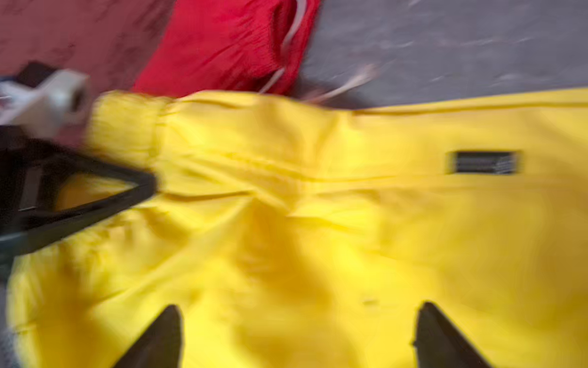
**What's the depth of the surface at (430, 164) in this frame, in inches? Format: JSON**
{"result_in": 9.6}

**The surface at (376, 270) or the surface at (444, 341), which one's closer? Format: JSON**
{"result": "surface at (444, 341)"}

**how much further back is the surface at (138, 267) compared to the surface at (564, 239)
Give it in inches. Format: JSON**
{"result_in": 1.2}

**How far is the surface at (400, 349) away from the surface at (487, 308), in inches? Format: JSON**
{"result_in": 2.2}

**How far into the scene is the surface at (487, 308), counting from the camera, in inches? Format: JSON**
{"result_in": 8.0}

